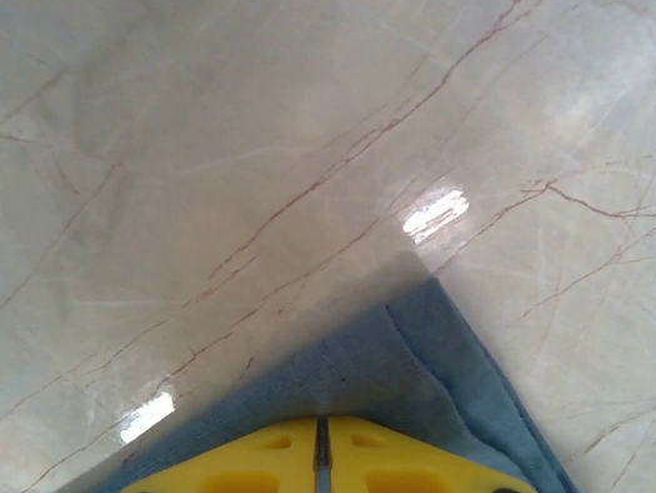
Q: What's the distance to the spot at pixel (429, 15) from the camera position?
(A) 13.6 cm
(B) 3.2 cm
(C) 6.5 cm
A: C
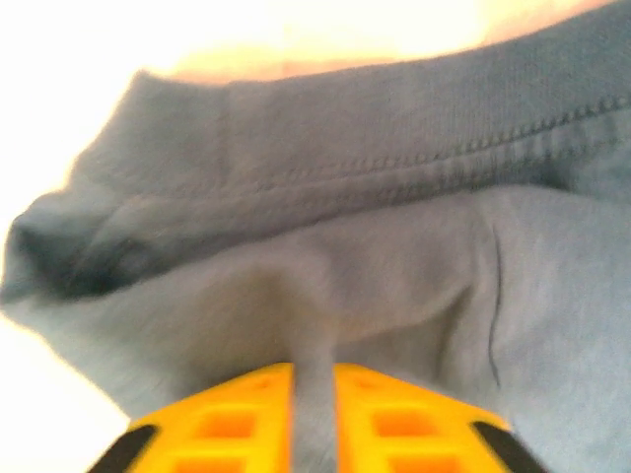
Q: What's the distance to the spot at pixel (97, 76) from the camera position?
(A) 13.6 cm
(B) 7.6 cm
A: B
